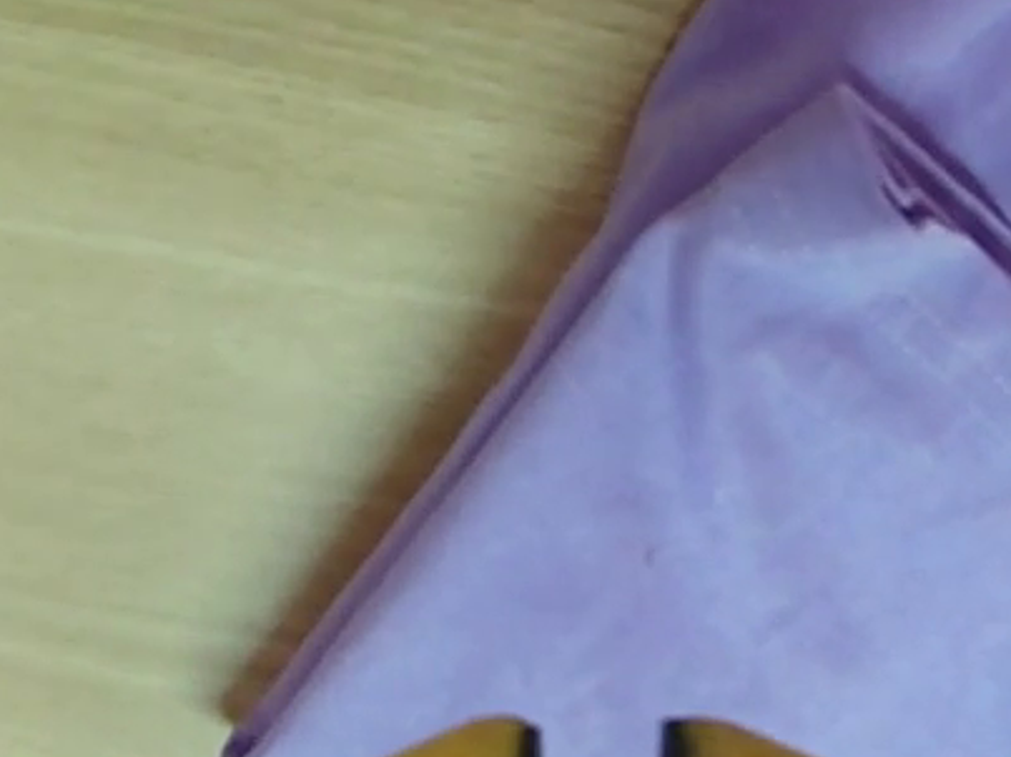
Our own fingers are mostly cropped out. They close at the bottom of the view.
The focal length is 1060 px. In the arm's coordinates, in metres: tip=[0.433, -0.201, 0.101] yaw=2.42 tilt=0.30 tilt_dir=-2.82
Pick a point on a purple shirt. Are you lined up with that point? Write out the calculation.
Purple shirt: at (974, 459)
Where the gripper would land: (528, 448)
Error right in the image: about 0.085 m
Error up in the image: about -0.015 m
Image right, in the arm's axes = (cos(yaw), sin(yaw)) = (cos(2.42), sin(2.42)) = (-0.751, 0.661)
Image up, in the arm's axes = (-sin(yaw), cos(yaw)) = (-0.661, -0.751)
Move = error right * image right + error up * image up = 0.085 * (-0.751, 0.661) + (-0.015) * (-0.661, -0.751) = (-0.054, 0.067) m
Target = tip + move = (0.433, -0.201) + (-0.054, 0.067) = (0.379, -0.134) m
Length of the move = sqrt((-0.054)^2 + 0.067^2) = 0.086 m
Lined up (within 0.02 m)? 0.086 >= 0.02, so no
